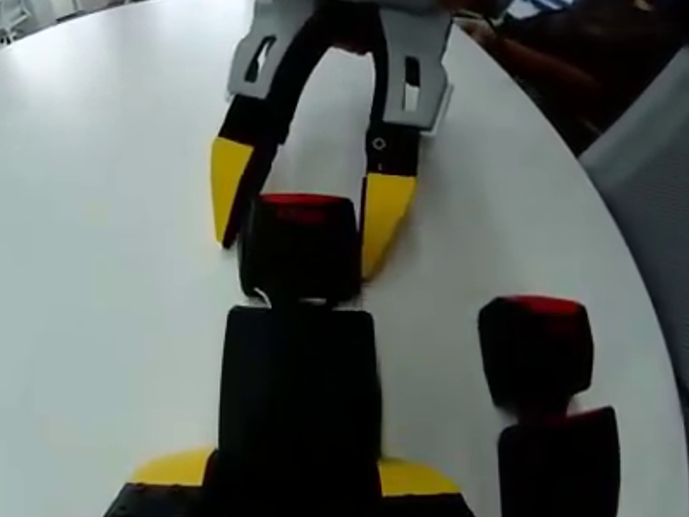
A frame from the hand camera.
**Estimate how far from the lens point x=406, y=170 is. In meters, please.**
0.154m.

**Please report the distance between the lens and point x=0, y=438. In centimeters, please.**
9.1cm.

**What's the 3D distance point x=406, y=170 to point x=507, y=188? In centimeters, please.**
11.6cm.

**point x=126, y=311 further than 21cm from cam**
No.

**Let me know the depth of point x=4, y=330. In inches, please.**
4.7in.

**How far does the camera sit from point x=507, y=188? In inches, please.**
9.1in.

